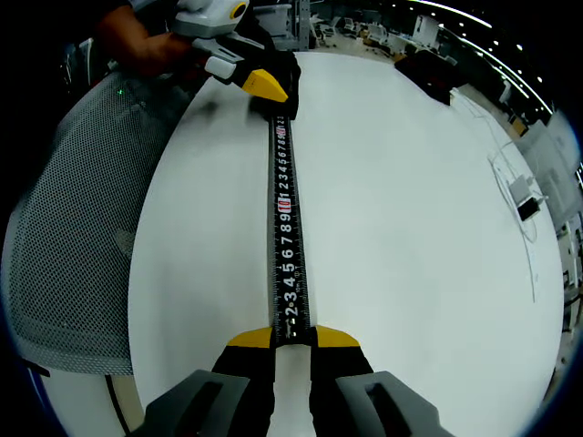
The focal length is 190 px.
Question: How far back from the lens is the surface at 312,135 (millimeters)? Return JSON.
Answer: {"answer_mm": 195}

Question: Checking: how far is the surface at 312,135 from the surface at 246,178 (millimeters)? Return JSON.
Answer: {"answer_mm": 90}

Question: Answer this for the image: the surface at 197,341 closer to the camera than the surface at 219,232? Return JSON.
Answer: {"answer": true}

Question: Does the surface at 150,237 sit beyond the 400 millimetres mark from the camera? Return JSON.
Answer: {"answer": false}

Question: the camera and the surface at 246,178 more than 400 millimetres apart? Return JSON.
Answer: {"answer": false}

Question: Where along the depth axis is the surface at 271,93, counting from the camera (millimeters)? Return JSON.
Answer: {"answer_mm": 168}

